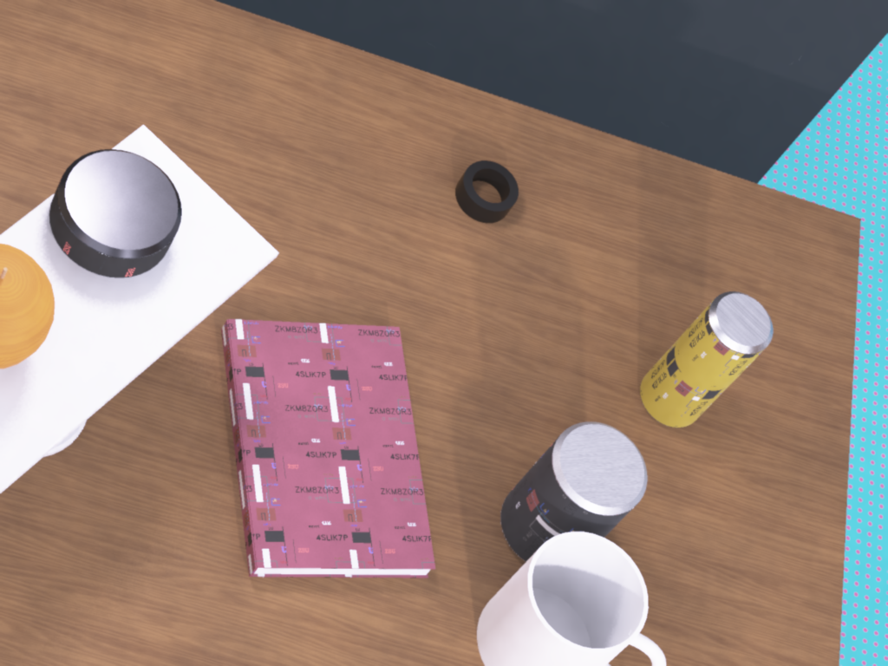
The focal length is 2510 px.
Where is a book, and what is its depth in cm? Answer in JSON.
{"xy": [325, 451], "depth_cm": 182.9}
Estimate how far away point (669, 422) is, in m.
1.959
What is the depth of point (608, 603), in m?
1.816
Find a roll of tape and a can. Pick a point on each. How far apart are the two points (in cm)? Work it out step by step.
Roll of tape: at (479, 205), depth ≈ 198.3 cm
Can: at (115, 213), depth ≈ 166.7 cm
Gap in the image plane ≈ 24.8 cm
Depth gap = 198.3 - 166.7 = 31.6 cm
Distance = √(gap in the image plane² + depth gap²) = √(24.8² + 31.6²) = 40.2 cm
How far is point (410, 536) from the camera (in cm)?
182.0
